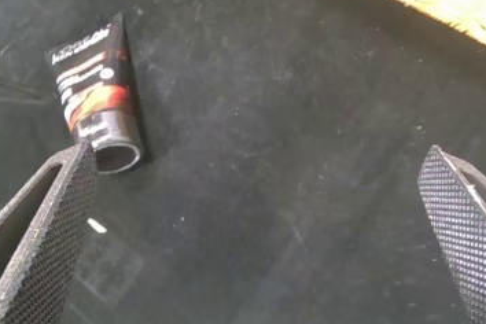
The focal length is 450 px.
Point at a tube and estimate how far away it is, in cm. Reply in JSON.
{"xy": [98, 87], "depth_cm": 33.3}
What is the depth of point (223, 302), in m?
0.329
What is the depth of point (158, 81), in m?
0.362
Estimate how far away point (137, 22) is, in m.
0.372
